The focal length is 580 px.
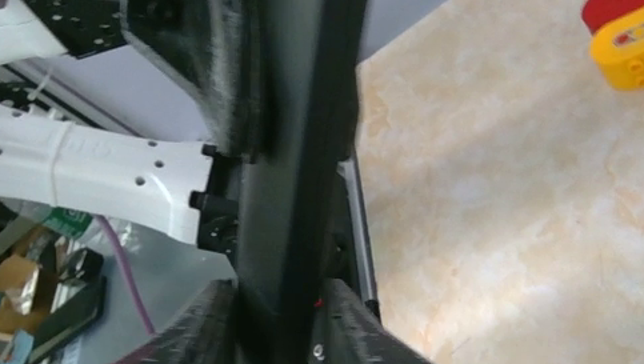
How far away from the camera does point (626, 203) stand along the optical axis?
1.220ft

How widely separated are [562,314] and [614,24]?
202 mm

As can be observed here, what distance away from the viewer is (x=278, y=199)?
0.111 m

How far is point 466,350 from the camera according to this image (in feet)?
1.283

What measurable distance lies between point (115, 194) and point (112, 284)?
1.469 feet

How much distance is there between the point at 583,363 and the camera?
1.107 feet

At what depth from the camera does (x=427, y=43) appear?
1.956ft

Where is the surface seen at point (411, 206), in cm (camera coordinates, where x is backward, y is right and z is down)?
(-49.4, 7.5, 2.1)

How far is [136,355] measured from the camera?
0.091 meters

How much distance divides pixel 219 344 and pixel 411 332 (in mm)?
338

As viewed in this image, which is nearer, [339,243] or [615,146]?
[615,146]

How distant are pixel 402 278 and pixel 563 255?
0.127 meters

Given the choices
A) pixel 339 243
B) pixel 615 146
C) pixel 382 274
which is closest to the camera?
pixel 615 146

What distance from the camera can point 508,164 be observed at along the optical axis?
451mm

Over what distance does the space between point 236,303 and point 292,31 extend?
0.066m

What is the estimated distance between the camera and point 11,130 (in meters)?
0.402

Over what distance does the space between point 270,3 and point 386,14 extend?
61.2 centimetres

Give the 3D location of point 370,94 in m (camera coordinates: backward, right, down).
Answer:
(-0.621, 0.050, -0.093)

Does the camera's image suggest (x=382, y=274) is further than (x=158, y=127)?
No

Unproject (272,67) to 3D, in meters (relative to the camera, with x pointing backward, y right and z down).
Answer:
(-0.106, -0.009, -0.021)

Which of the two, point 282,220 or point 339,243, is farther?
point 339,243

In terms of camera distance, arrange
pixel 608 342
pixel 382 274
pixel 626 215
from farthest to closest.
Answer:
pixel 382 274 > pixel 626 215 > pixel 608 342

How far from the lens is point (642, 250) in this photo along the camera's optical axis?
13.79 inches
